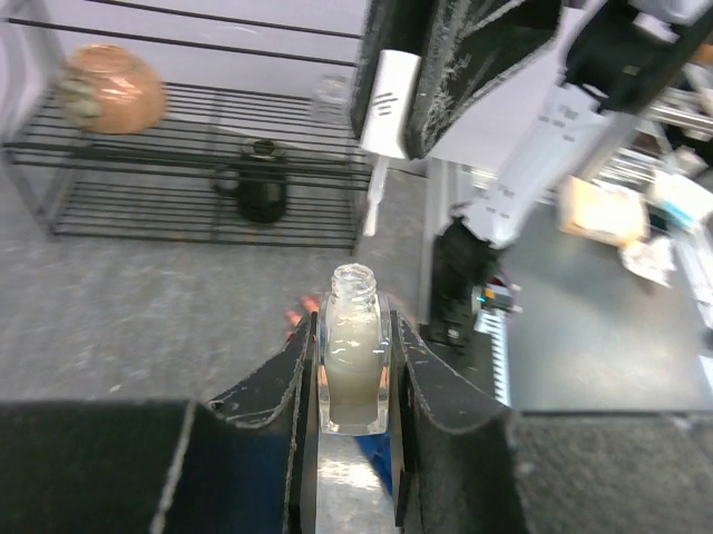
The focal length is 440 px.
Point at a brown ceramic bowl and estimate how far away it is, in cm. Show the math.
Pixel: (113, 94)
Edge pixels: (112, 45), (112, 132)
Span in pixels = 132 - 45 = 87 px
Real span ≈ 11.2 cm
Distance = focal length · real span / span in pixels = 440 · 11.2 / 87 = 56.6 cm
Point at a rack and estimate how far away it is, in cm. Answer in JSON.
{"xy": [142, 186], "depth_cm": 68.7}
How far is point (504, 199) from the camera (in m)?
0.509
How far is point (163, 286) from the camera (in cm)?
59.5
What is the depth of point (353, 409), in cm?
12.1
